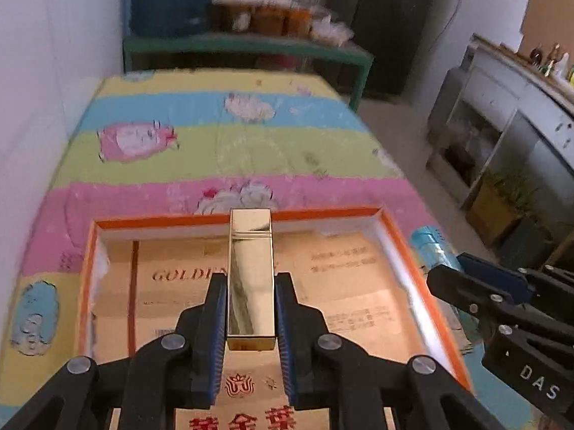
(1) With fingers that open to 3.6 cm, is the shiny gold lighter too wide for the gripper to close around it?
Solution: No.
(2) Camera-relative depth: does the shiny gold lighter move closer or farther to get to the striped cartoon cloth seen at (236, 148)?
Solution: Farther.
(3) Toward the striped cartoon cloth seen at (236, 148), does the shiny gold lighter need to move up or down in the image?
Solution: Up.
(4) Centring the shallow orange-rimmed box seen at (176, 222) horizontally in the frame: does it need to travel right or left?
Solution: Right.
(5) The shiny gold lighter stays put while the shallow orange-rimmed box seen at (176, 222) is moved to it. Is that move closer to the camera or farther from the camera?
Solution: Closer.
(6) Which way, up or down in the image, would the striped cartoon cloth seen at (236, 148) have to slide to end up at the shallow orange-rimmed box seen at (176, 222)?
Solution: Down.
